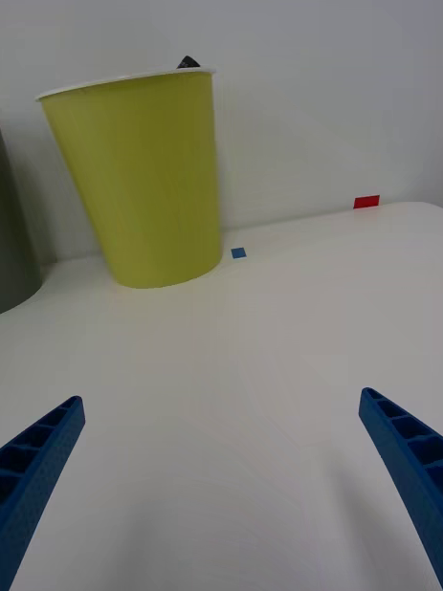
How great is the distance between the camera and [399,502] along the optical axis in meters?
0.193

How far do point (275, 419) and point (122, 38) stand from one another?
1.672 ft

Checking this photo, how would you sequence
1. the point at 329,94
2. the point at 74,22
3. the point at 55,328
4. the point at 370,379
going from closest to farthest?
the point at 370,379
the point at 55,328
the point at 74,22
the point at 329,94

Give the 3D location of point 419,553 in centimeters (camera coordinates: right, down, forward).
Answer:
(9.2, 12.0, 17.2)

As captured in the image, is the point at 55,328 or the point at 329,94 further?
the point at 329,94

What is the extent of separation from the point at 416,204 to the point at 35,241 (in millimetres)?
629

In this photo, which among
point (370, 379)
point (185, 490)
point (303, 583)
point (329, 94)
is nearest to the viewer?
point (303, 583)

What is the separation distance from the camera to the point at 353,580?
167 mm

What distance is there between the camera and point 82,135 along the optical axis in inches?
15.05

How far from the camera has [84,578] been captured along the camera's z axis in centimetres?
18.3

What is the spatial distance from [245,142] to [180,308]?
0.302 metres

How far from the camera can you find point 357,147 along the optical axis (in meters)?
0.593

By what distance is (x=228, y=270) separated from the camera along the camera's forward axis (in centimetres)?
48.8

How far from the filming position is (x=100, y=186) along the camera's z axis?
413 millimetres

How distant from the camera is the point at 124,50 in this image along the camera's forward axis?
0.493 meters

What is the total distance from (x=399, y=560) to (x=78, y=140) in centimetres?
42.5

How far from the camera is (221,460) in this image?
23.3cm

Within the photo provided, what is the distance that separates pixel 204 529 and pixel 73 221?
51.9 cm

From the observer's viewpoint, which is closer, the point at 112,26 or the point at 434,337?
the point at 434,337

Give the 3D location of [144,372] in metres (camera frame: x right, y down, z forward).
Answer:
(-0.066, 0.066, 0.323)

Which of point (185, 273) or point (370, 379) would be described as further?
point (185, 273)

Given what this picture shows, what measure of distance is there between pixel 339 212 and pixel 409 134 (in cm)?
15.9

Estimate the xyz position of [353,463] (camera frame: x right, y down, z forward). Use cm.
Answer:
(7.7, 9.8, 21.8)
